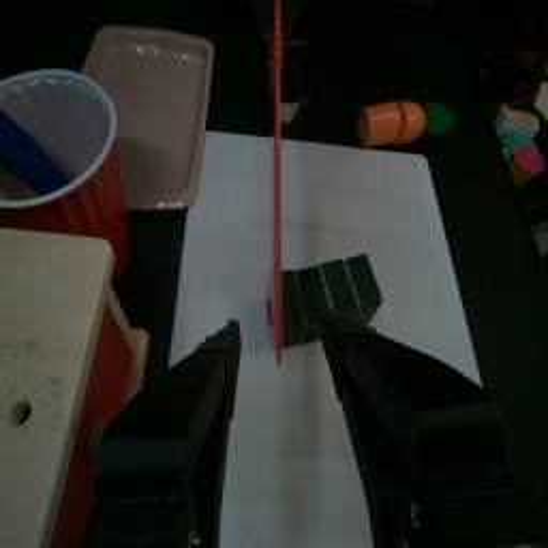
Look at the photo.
direct distance the roll at (324,300)–the pink plate at (146,133)	26.1 centimeters
the point at (474,437) range from camera	7.0 centimeters
the roll at (324,300) camera distance	27.0 centimeters
